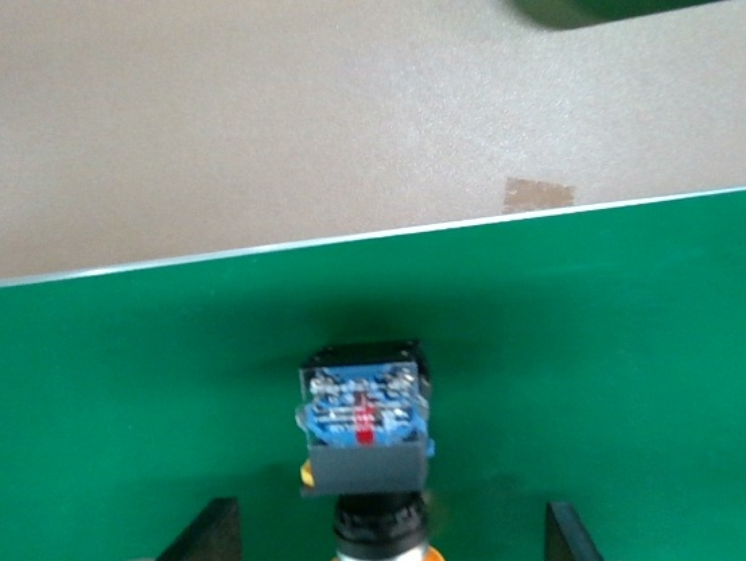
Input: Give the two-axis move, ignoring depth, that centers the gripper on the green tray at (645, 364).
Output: 7.8 centimeters to the right and 4.7 centimeters up
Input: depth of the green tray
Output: ~16.3 centimeters
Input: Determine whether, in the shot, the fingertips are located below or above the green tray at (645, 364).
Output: below
